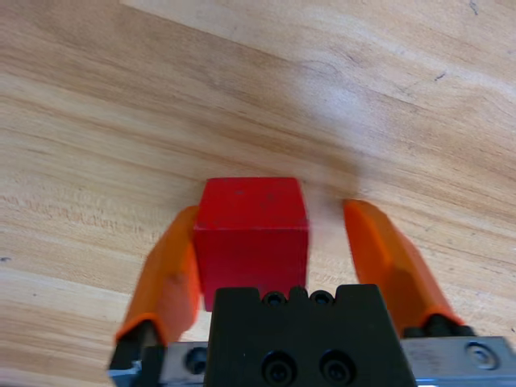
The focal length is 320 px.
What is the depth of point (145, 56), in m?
0.117
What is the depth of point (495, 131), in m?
0.130
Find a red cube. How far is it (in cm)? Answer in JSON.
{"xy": [251, 227], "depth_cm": 10.6}
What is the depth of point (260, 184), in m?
0.134
